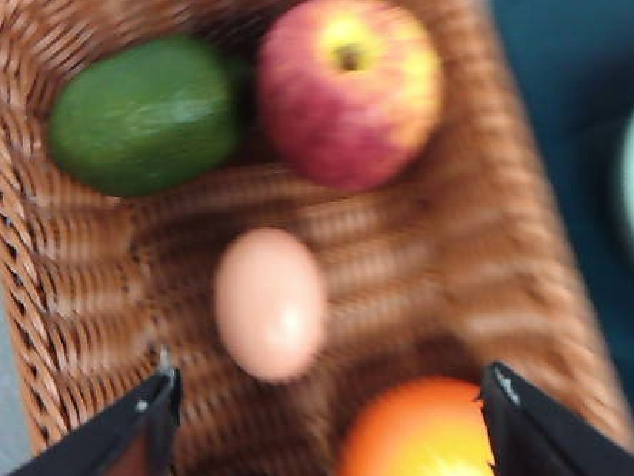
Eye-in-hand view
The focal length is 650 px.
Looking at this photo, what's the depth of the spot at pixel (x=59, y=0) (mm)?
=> 257 mm.
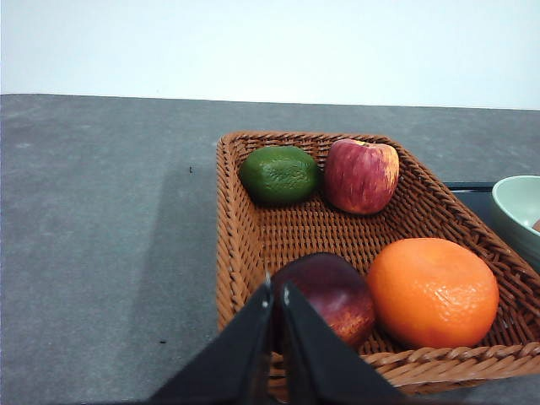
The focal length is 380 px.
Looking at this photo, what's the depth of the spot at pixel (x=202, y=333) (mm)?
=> 261 mm.
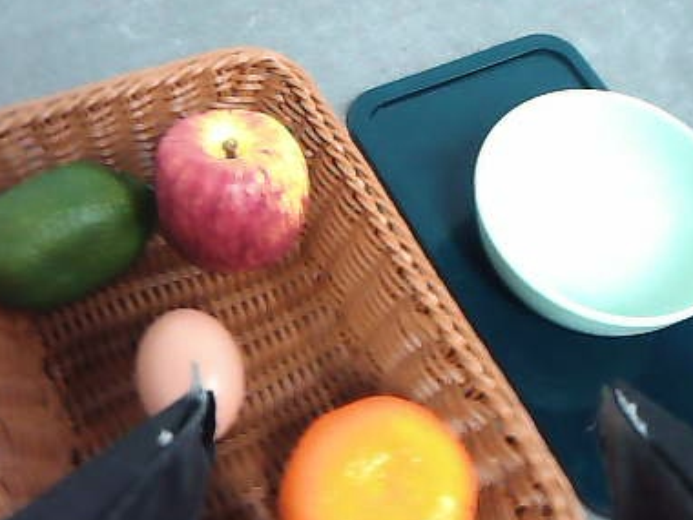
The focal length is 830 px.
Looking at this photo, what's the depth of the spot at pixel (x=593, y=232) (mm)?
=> 460 mm.
